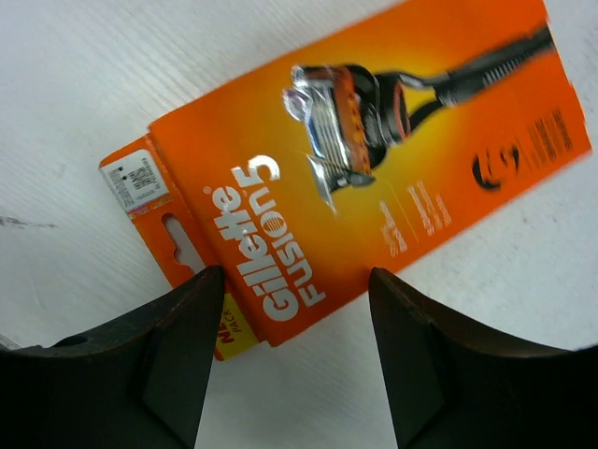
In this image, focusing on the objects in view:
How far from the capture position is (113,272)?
0.511 feet

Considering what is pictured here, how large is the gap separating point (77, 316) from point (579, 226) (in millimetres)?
264

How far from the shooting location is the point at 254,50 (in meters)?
0.16

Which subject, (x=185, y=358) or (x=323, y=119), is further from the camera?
(x=323, y=119)

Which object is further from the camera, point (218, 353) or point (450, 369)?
point (218, 353)

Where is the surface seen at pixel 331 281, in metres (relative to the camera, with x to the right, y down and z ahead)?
(0.014, 0.023, 0.149)

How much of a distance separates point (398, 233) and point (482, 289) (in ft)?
0.26

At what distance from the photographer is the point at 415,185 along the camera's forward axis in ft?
0.49

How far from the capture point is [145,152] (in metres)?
0.14

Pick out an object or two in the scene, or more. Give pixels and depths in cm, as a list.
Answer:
- orange razor pack [355, 168]: 14.5 cm

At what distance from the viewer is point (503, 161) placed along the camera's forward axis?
15.8cm

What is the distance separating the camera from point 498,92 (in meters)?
0.15

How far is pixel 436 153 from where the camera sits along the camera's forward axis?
0.15 m

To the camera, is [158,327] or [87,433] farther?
[158,327]

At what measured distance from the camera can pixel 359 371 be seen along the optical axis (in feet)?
0.60

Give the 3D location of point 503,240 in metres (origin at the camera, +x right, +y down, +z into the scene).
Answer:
(0.112, 0.010, 0.198)

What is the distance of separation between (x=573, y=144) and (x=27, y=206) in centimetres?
23.6

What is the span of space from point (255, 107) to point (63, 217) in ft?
0.30
